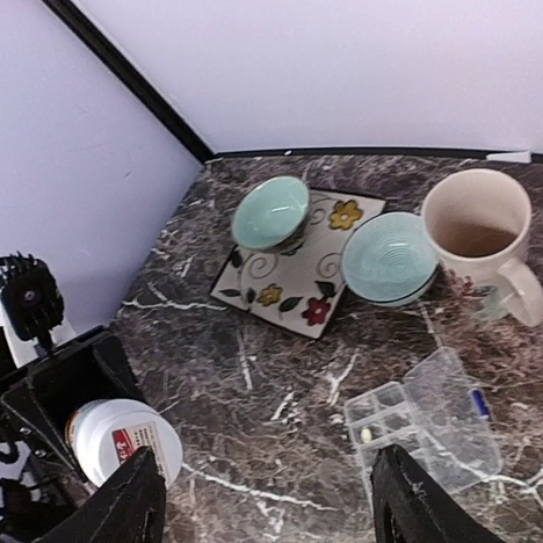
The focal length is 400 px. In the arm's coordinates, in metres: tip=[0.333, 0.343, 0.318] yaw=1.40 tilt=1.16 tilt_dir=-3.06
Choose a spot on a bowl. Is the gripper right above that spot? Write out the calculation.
Bowl: at (388, 261)
Going straight down, the gripper lands at: (438, 492)
Error right in the image: about -0.007 m
Error up in the image: about 0.257 m
Image right, in the arm's axes = (cos(yaw), sin(yaw)) = (cos(1.40), sin(1.40)) = (0.170, 0.985)
Image up, in the arm's axes = (-sin(yaw), cos(yaw)) = (-0.985, 0.170)
Move = error right * image right + error up * image up = -0.007 * (0.170, 0.985) + 0.257 * (-0.985, 0.170) = (-0.254, 0.037) m
Goal = tip + move = (0.333, 0.343) + (-0.254, 0.037) = (0.079, 0.380) m
Distance to move = sqrt((-0.254)^2 + 0.037^2) = 0.257 m
Lined up (within 0.02 m)? 0.257 >= 0.02, so no
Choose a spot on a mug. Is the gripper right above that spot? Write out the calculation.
Mug: at (476, 212)
Going straight down, the gripper lands at: (438, 492)
Error right in the image: about 0.099 m
Error up in the image: about 0.220 m
Image right, in the arm's axes = (cos(yaw), sin(yaw)) = (cos(1.40), sin(1.40)) = (0.170, 0.985)
Image up, in the arm's axes = (-sin(yaw), cos(yaw)) = (-0.985, 0.170)
Move = error right * image right + error up * image up = 0.099 * (0.170, 0.985) + 0.220 * (-0.985, 0.170) = (-0.200, 0.135) m
Goal = tip + move = (0.333, 0.343) + (-0.200, 0.135) = (0.133, 0.478) m
Distance to move = sqrt((-0.200)^2 + 0.135^2) = 0.241 m
Lined up (within 0.02 m)? 0.241 >= 0.02, so no
